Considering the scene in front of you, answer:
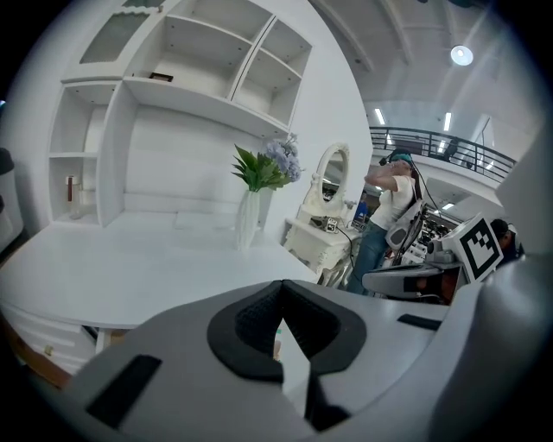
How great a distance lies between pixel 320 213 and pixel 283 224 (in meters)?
0.454

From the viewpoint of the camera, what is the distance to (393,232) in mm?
769

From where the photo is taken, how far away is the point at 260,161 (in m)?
0.348

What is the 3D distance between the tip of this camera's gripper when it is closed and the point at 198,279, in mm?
271

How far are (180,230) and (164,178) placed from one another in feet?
0.981

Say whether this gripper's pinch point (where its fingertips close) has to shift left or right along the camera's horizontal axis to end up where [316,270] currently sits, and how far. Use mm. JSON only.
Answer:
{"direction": "right", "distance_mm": 262}

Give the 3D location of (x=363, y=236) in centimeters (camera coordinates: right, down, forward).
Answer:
(71.9, 14.0, 97.5)

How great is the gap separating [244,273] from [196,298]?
0.479 feet

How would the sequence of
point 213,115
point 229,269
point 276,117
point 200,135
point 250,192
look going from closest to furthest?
point 229,269
point 250,192
point 213,115
point 200,135
point 276,117

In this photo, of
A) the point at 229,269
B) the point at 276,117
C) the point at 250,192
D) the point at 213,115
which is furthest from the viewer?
the point at 276,117

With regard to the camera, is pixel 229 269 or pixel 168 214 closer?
pixel 229 269

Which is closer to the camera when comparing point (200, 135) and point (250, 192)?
point (250, 192)

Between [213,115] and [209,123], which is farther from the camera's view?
[209,123]

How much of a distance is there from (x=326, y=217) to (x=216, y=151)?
85.8 centimetres

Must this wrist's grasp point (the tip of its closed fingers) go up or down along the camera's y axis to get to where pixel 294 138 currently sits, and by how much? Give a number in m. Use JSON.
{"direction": "up", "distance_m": 0.287}

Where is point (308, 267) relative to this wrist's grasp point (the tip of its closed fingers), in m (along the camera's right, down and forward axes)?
(0.223, 0.299, 0.804)

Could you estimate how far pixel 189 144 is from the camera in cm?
51.2

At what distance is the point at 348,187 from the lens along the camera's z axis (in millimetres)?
1574

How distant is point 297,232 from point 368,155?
1828 mm

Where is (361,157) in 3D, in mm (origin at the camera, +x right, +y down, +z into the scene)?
(1192, -880, 1563)

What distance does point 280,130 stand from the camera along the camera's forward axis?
1.766 ft

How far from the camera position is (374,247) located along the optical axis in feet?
2.829

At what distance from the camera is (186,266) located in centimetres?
29.4

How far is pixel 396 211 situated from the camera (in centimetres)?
77.5

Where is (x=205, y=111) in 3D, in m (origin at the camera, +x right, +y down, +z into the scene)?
(-0.318, -0.476, 0.434)

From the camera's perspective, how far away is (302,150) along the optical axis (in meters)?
0.937

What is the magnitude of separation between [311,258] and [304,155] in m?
0.791
